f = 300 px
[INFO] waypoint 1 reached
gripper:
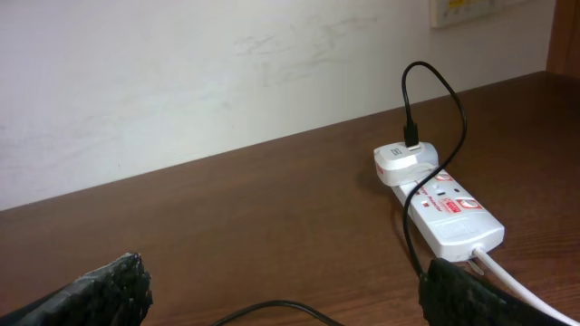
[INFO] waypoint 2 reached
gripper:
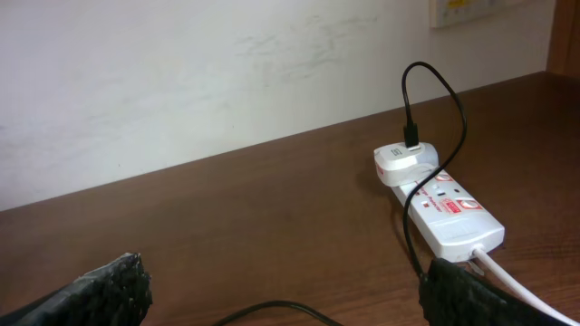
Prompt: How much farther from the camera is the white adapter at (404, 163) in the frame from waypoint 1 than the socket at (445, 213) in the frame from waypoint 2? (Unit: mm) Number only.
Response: 46

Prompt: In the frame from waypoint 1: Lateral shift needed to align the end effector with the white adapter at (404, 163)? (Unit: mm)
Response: right 136

